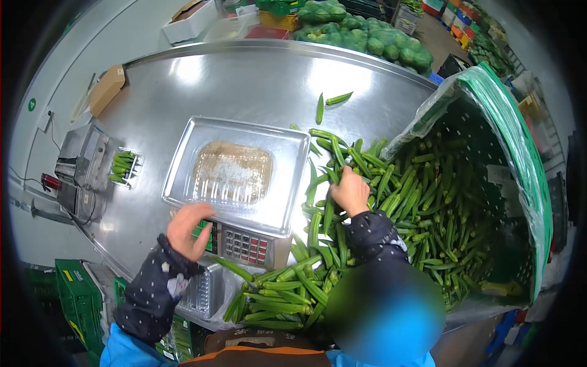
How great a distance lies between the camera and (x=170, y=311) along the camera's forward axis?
0.645 ft

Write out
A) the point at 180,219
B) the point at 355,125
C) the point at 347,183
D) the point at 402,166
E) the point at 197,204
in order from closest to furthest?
the point at 180,219 < the point at 197,204 < the point at 347,183 < the point at 402,166 < the point at 355,125

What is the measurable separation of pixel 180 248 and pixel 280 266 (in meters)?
0.260

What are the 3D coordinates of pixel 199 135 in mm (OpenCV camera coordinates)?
(-248, -114, 435)

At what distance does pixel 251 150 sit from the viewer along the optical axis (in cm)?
43.0

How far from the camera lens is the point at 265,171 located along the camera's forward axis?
1.361 ft

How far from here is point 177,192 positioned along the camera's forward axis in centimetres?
40.0

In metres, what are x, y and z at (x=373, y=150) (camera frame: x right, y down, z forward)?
(0.236, -0.088, 0.526)

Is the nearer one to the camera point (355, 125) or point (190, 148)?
point (190, 148)

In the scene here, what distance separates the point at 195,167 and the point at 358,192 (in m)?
0.389

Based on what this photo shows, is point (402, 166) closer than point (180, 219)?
No

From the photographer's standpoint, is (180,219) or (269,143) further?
(269,143)

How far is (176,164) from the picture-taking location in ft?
1.357

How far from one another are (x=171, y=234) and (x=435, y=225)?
2.111ft

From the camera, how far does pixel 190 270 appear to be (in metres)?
0.245

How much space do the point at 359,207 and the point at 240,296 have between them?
37.5 cm

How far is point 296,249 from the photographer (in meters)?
0.465

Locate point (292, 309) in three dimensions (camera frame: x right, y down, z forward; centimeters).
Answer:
(-0.7, 29.9, 35.9)

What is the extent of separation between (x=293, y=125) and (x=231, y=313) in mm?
571

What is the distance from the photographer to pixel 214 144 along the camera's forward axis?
43.1cm

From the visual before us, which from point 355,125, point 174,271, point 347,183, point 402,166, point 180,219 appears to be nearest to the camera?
point 174,271

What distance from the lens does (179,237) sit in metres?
0.237

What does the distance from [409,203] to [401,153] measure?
5.81 inches
